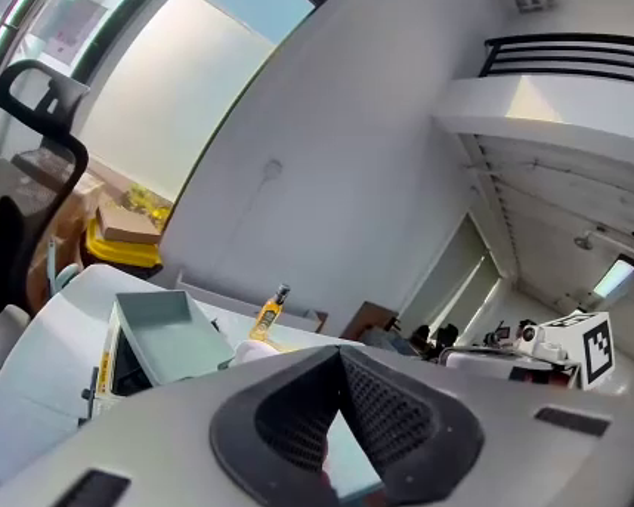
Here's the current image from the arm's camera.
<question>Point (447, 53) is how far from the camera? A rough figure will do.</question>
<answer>1.2 metres</answer>
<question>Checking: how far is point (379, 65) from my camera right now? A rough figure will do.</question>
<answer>1.1 metres</answer>
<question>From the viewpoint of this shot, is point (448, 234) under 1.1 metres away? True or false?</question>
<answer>false</answer>
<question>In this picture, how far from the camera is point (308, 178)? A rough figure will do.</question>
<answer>1.3 metres</answer>
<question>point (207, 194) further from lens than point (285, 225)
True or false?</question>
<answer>false</answer>
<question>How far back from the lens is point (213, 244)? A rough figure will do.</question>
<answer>1.2 metres</answer>
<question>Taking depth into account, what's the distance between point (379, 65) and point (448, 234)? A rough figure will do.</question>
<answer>1.8 metres</answer>
